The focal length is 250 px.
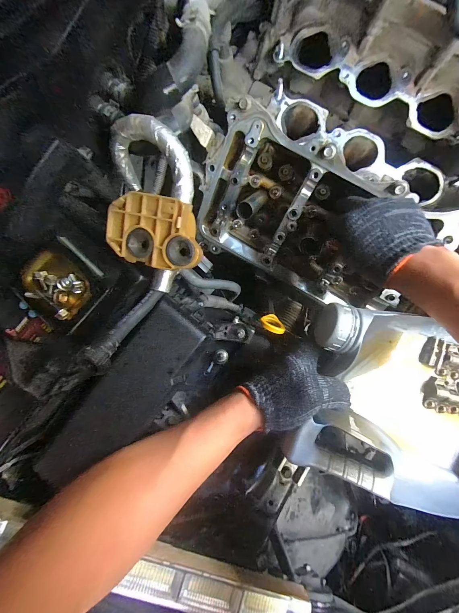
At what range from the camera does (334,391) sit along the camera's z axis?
0.247 m

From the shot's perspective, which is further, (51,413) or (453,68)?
(453,68)

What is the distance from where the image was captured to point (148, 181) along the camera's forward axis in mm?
291

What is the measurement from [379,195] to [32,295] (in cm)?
43.1

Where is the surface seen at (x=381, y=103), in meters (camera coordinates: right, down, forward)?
(0.239, -0.320, 0.402)

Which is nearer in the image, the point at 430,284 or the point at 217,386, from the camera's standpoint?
the point at 430,284

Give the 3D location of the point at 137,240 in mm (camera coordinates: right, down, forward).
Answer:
(-86, -62, 238)

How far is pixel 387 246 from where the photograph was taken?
0.290m

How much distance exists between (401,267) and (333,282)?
0.615 feet

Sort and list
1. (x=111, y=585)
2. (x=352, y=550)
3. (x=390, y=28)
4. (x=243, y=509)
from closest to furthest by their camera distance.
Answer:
(x=111, y=585) < (x=243, y=509) < (x=390, y=28) < (x=352, y=550)

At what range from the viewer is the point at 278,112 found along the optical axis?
40.8 cm

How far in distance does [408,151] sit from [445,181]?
102 mm

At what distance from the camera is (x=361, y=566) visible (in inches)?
18.59

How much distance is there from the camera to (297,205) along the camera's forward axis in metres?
0.391

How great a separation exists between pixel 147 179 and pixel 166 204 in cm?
9.5

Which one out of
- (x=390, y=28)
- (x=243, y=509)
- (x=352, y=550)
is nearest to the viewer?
(x=243, y=509)

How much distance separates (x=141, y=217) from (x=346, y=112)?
463mm

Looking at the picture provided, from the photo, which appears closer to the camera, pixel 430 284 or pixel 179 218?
pixel 179 218

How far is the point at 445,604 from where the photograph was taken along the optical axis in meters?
0.382

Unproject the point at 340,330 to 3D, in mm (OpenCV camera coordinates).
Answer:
(112, 24, 256)

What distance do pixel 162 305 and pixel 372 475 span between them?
0.300m

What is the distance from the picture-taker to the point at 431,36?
1.146ft

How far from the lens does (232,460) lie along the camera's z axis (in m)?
0.328
